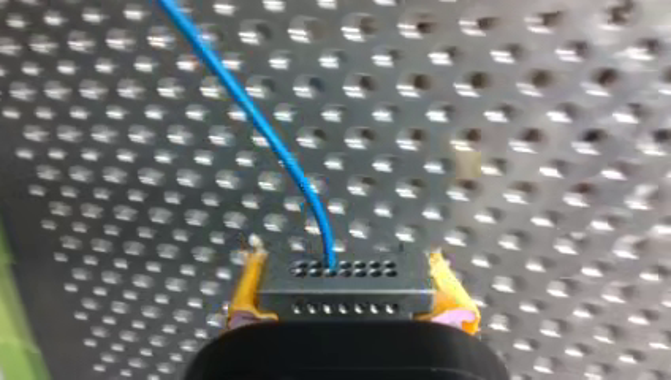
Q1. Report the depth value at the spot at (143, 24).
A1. Close to 189 mm.

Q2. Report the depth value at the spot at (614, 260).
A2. Close to 178 mm.

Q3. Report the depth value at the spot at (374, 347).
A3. Close to 78 mm.

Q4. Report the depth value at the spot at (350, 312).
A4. Close to 113 mm.

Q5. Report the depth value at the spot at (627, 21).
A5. Close to 145 mm.

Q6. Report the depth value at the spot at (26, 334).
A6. Close to 302 mm.

